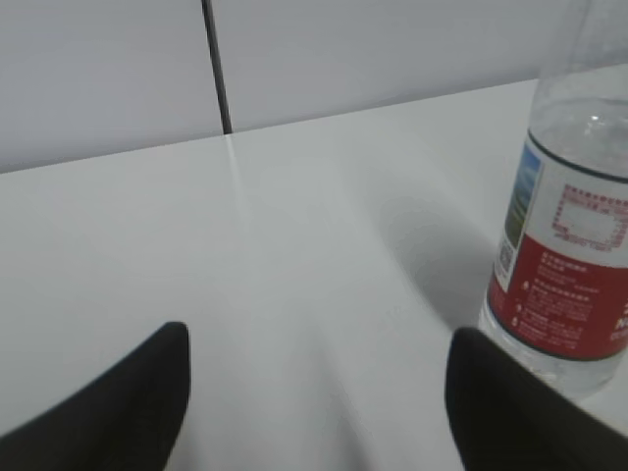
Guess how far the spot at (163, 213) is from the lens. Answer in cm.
The spot at (163, 213) sits about 34.6 cm away.
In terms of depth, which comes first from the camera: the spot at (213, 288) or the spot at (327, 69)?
I'd say the spot at (213, 288).
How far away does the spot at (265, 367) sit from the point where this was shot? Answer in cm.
The spot at (265, 367) sits about 23.5 cm away.
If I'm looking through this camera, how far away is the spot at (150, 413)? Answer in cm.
I'd say 9.5 cm.
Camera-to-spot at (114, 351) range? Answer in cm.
It's about 24.5 cm away.
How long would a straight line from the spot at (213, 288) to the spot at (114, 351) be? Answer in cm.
Close to 6.1 cm.
